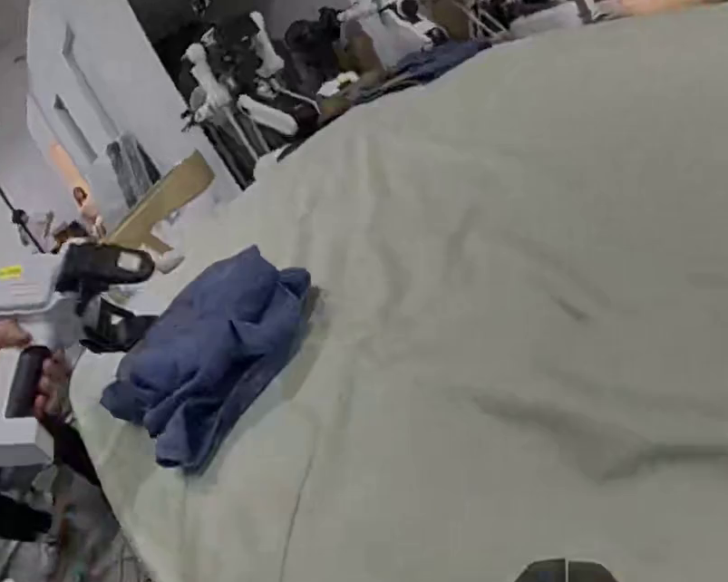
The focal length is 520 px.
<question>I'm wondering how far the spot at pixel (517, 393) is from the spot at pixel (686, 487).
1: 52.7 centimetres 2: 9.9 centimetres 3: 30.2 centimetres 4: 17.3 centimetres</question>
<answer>2</answer>
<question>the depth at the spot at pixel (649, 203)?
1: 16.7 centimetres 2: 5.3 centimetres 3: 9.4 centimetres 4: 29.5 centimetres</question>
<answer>4</answer>
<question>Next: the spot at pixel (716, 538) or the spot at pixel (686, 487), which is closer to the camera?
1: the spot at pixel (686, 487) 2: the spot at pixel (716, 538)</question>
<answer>2</answer>
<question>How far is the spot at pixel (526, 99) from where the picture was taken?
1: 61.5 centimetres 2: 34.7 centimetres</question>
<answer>1</answer>
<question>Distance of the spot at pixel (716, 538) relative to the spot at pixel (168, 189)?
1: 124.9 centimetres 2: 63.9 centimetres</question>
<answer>1</answer>
